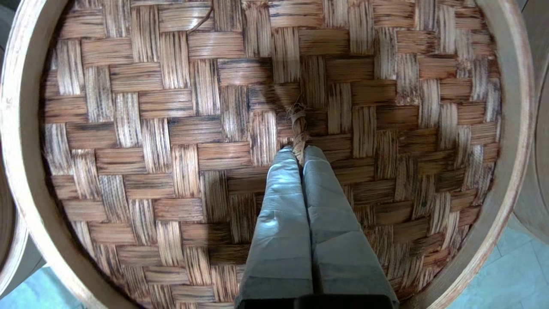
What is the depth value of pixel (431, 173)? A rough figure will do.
roughly 0.16 metres
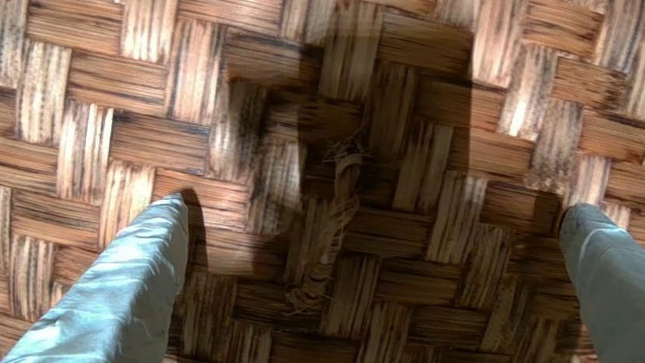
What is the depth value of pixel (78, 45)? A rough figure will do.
roughly 0.13 metres
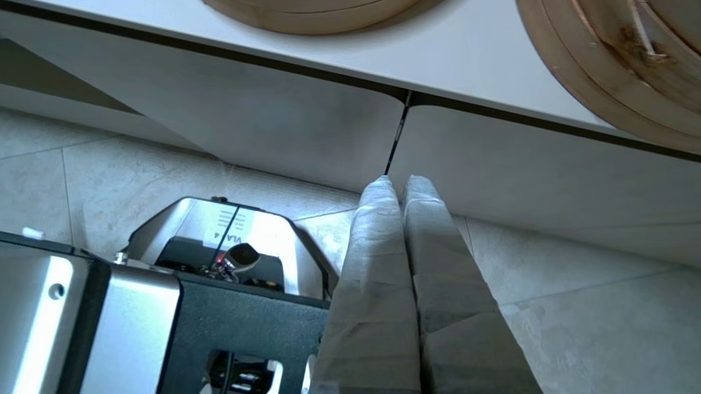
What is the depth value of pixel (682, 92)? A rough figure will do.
roughly 0.24 metres
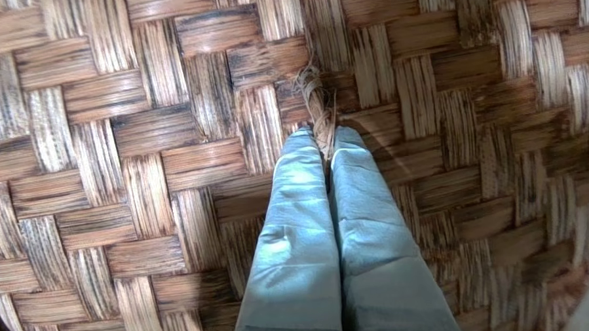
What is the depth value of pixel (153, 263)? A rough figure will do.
roughly 0.18 metres
